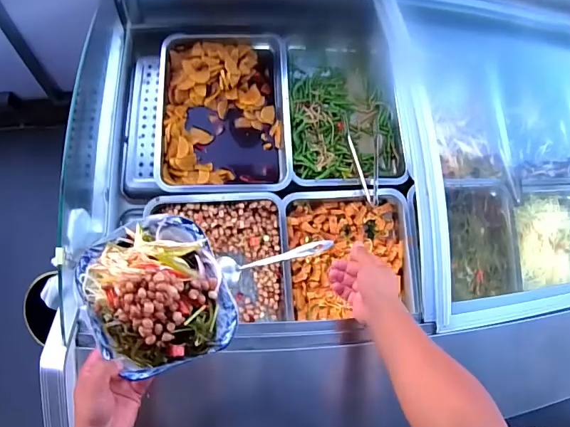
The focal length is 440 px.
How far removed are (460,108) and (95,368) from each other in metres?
0.996

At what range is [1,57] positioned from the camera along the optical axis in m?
1.351

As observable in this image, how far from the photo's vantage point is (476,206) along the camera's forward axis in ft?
3.310

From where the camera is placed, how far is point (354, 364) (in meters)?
0.768

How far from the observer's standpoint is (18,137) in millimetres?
1463

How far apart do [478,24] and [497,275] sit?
0.654 metres

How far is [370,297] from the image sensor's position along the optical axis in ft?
2.122

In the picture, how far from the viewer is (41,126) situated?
1.529m

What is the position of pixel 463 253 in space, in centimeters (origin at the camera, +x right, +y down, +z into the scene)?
(40.7, 9.4, 94.0)

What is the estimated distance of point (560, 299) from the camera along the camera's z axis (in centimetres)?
77.6

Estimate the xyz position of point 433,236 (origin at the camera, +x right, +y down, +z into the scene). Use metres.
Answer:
(0.261, 0.041, 0.741)

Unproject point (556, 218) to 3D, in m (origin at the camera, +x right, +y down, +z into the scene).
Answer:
(0.738, 0.020, 1.031)

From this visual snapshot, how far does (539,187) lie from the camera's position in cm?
102.9

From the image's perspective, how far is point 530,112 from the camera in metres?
1.052
